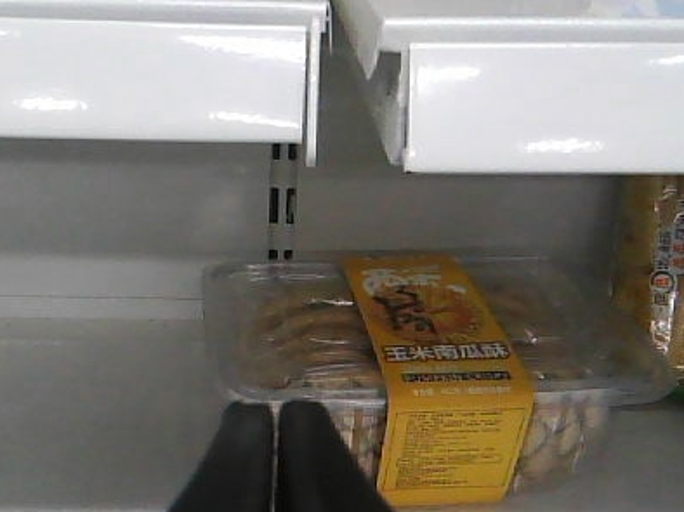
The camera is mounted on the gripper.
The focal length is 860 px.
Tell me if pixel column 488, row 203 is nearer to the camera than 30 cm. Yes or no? no
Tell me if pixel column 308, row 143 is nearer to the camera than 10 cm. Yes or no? no
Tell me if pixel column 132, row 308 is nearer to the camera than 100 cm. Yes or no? yes
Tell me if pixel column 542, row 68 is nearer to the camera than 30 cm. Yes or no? yes
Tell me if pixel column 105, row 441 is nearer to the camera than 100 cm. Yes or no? yes
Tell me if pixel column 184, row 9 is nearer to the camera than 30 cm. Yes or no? yes
